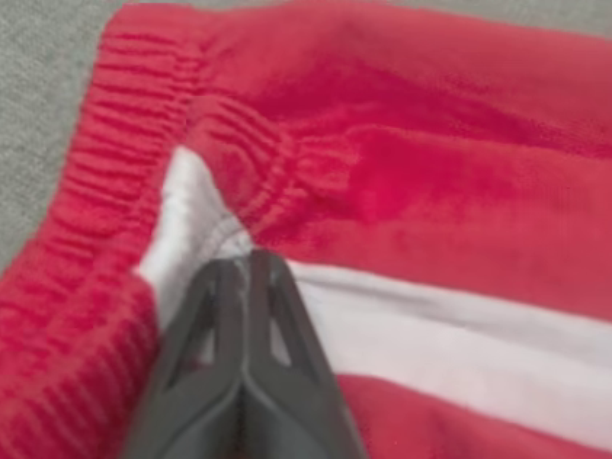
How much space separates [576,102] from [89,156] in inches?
3.20

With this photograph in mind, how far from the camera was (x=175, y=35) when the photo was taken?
0.125 metres

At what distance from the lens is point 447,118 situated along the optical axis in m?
0.124

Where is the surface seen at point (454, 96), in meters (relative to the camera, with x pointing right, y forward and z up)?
(0.025, 0.123, 0.022)

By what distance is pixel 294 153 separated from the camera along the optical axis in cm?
12.0

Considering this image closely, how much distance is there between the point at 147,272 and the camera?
0.336 feet

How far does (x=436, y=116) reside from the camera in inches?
4.87

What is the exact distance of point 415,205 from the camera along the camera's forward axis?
4.66 inches

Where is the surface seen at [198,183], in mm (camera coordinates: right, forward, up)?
(-17, 112, 7)

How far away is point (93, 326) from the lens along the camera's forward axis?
0.097m

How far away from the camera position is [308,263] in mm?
113

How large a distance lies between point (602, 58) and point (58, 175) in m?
0.092

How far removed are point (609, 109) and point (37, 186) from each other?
9.5cm

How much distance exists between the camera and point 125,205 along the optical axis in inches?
4.39

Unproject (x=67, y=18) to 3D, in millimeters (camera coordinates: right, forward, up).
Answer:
(-45, 133, 41)
